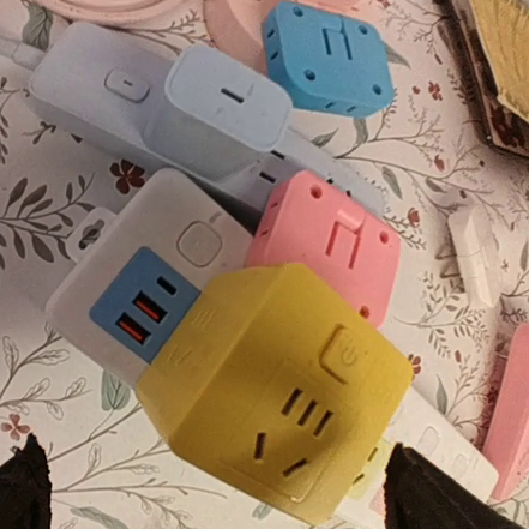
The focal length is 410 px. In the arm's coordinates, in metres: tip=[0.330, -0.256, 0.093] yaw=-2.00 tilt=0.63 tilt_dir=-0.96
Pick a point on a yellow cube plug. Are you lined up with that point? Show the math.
Yellow cube plug: pixel (274, 390)
Where the gripper would land if lowered straight down: (217, 474)
Error right in the picture ≈ 0.014 m
Error up in the picture ≈ 0.022 m
Picture right, in the arm's axes = (cos(yaw), sin(yaw)) = (cos(-2.00), sin(-2.00)) = (-0.416, -0.909)
Picture up, in the arm's axes = (-sin(yaw), cos(yaw)) = (0.909, -0.416)
Move = error right × picture right + error up × picture up = 0.014 × (-0.416, -0.909) + 0.022 × (0.909, -0.416) = (0.014, -0.022) m
New position = tip + move = (0.330, -0.256) + (0.014, -0.022) = (0.344, -0.278) m
Distance to move = √(0.014² + (-0.022)²) = 0.026 m
Lined up (within 0.02 m)? 0.026 ≥ 0.02, so no
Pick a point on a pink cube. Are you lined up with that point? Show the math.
Pink cube: pixel (313, 226)
Where the gripper would land if lowered straight down: (217, 474)
Error right in the picture ≈ 0.055 m
Error up in the picture ≈ 0.074 m
Picture right, in the arm's axes = (cos(yaw), sin(yaw)) = (cos(-2.00), sin(-2.00)) = (-0.416, -0.909)
Picture up, in the arm's axes = (-sin(yaw), cos(yaw)) = (0.909, -0.416)
Move = error right × picture right + error up × picture up = 0.055 × (-0.416, -0.909) + 0.074 × (0.909, -0.416) = (0.044, -0.081) m
New position = tip + move = (0.330, -0.256) + (0.044, -0.081) = (0.374, -0.337) m
Distance to move = √(0.044² + (-0.081)²) = 0.092 m
Lined up (within 0.02 m)? 0.092 ≥ 0.02, so no
